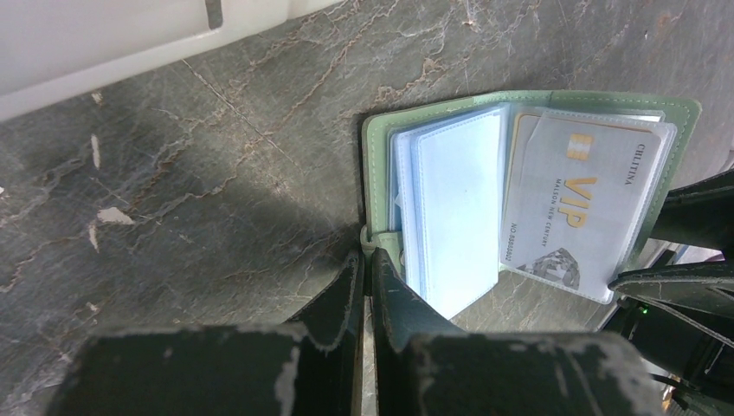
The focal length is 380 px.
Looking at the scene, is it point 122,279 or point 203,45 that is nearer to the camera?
point 203,45

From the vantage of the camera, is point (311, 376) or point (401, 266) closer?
point (311, 376)

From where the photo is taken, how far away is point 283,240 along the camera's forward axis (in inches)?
5.13

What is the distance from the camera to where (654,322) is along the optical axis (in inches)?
15.11

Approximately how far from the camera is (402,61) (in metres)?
0.14

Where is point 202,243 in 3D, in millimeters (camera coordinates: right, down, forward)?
(-52, 11, 114)

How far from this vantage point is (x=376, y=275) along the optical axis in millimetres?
111

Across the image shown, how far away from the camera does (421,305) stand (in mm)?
89

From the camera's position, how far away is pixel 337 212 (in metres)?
0.14

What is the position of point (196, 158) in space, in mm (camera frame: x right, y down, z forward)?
(-50, -14, 105)

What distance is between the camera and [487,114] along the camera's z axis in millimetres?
160

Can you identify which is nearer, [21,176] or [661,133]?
[21,176]

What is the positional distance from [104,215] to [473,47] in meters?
0.14

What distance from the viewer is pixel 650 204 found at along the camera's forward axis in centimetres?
15.8

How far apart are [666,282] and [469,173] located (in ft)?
0.32

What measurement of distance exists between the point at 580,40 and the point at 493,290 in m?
0.15

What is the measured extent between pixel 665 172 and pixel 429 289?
0.357ft
